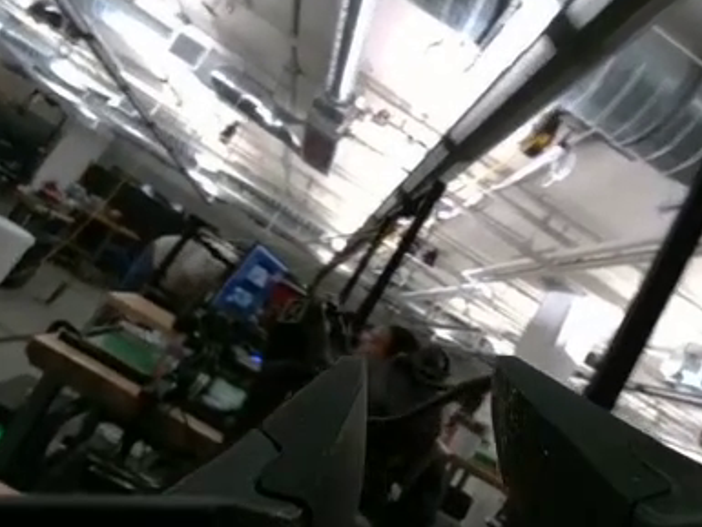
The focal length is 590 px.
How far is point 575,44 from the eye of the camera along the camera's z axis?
1773mm

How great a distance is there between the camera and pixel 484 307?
5419 mm

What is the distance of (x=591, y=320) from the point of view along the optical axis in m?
4.809

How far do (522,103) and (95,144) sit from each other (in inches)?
176.76

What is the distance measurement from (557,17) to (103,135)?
4.718 m

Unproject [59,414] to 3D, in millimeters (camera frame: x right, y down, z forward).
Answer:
(-967, 504, 1991)

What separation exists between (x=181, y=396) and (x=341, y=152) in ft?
12.354

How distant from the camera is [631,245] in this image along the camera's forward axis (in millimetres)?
4041

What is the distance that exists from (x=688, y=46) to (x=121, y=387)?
246.1cm

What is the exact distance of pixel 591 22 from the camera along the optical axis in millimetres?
1659

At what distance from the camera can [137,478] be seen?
2.566 meters

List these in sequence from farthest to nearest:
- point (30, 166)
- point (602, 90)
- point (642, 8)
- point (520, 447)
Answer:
1. point (30, 166)
2. point (602, 90)
3. point (642, 8)
4. point (520, 447)

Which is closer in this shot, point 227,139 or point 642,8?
point 642,8

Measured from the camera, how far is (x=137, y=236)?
555.7cm

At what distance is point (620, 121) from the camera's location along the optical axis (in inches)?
95.40

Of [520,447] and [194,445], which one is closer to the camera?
[520,447]

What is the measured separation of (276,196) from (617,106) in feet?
11.886

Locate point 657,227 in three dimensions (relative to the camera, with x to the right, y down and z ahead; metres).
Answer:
(2.018, -0.241, 3.777)

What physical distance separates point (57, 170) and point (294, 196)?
83.82 inches

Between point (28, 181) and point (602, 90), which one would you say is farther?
point (28, 181)

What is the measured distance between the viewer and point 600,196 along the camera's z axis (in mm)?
3855

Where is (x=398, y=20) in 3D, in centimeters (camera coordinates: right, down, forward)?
(26.8, -135.1, 331.2)

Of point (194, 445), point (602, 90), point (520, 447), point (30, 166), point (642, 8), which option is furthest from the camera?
point (30, 166)
